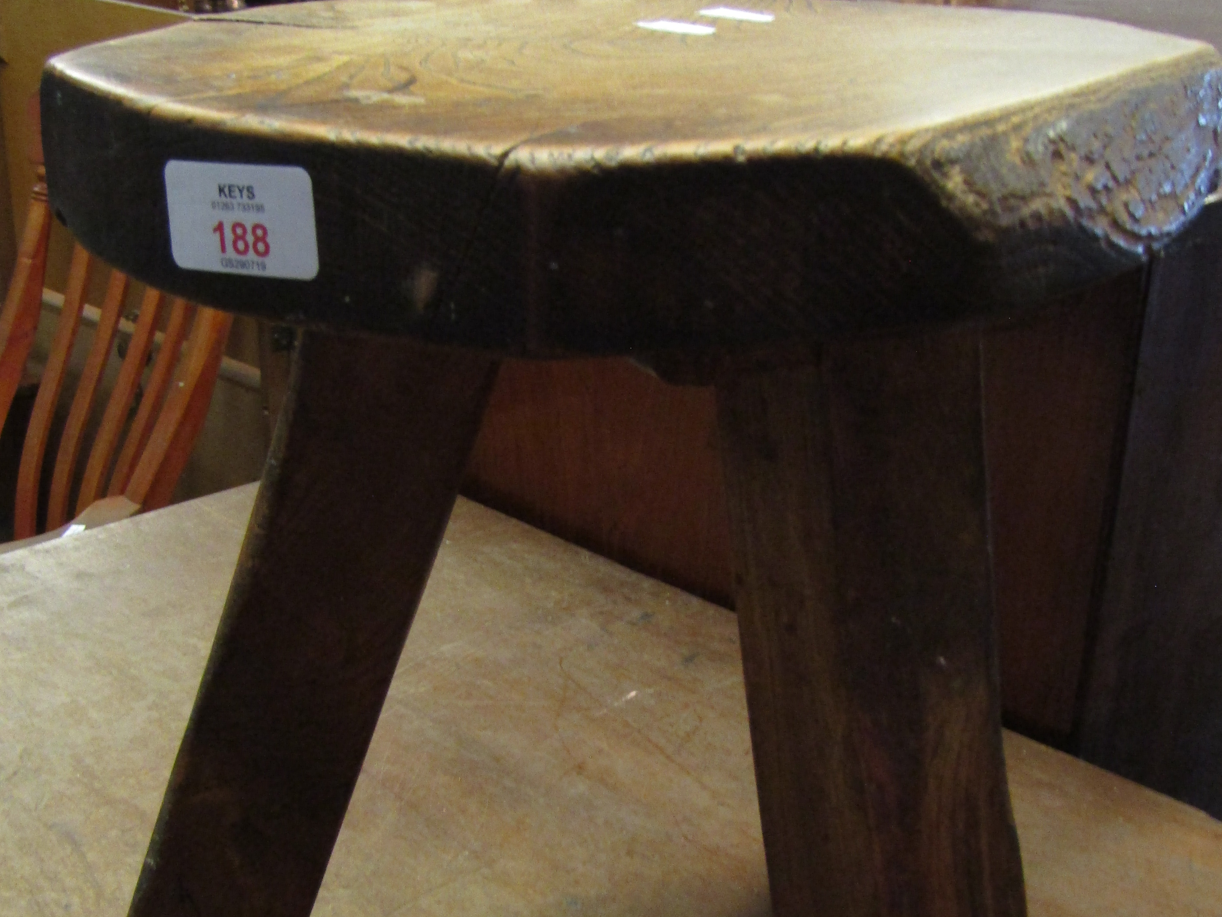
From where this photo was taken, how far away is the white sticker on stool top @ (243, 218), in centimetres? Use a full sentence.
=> In camera coordinates, the white sticker on stool top @ (243, 218) has a depth of 62.5 cm.
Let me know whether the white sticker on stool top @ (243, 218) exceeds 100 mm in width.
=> No
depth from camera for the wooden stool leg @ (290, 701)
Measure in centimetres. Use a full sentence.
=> Along the camera's viewing axis, the wooden stool leg @ (290, 701) is 81.7 cm out.
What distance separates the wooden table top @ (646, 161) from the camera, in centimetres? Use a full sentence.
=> The wooden table top @ (646, 161) lies at roughly 58.4 cm from the camera.
